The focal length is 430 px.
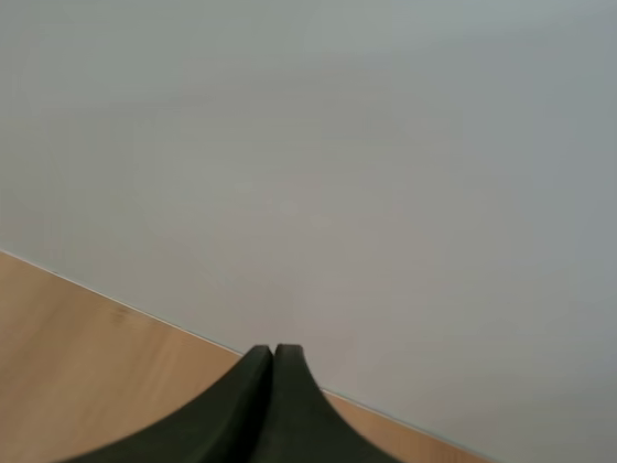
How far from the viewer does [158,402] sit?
0.38m

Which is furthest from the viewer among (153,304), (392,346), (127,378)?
(153,304)

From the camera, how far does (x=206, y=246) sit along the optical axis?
1.105ft

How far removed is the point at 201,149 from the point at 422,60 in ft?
0.48

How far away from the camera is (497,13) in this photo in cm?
18.8

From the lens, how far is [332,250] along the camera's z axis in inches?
11.84

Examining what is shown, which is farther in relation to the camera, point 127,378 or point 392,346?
point 127,378

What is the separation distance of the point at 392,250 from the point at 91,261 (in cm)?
28.0

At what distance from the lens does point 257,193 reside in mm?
289

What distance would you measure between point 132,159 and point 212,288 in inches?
4.93

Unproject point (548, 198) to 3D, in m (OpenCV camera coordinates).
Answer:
(0.134, -0.018, 0.233)

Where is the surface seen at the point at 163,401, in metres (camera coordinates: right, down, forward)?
(-0.129, 0.152, 0.378)

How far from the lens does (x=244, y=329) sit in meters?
0.39

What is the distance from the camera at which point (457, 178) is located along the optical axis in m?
0.24

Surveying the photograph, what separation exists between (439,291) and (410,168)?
9.9 centimetres

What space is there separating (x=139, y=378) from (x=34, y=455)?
91 millimetres

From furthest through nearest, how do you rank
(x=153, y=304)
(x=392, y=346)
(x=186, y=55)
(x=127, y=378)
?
1. (x=153, y=304)
2. (x=127, y=378)
3. (x=392, y=346)
4. (x=186, y=55)

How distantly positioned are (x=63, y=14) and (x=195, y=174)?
113 mm

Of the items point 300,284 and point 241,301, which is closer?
point 300,284

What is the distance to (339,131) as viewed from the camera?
0.24 metres

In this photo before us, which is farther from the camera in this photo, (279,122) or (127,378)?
(127,378)

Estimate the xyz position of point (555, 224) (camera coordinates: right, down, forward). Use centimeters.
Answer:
(14.3, -0.4, 24.1)

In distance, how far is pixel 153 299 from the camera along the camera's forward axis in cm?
40.5
